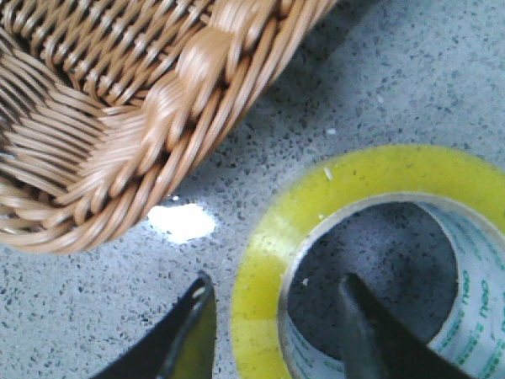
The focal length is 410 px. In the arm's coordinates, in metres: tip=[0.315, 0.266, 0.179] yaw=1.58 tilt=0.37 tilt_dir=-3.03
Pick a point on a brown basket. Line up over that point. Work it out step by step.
Brown basket: pixel (122, 92)
Going straight down, the gripper lands at: (276, 295)
Offset right in the image ≈ -0.057 m
Offset up in the image ≈ 0.074 m
Image right, in the arm's axes = (cos(yaw), sin(yaw)) = (cos(1.58), sin(1.58)) = (-0.009, 1.000)
Image up, in the arm's axes = (-sin(yaw), cos(yaw)) = (-1.000, -0.009)
Move = offset right × image right + offset up × image up = -0.057 × (-0.009, 1.000) + 0.074 × (-1.000, -0.009) = (-0.073, -0.058) m
Target = tip + move = (0.315, 0.266) + (-0.073, -0.058) = (0.242, 0.208) m
Length of the move = √((-0.073)² + (-0.058)²) = 0.093 m
Lined up already (within 0.02 m)? 0.093 ≥ 0.02, so no
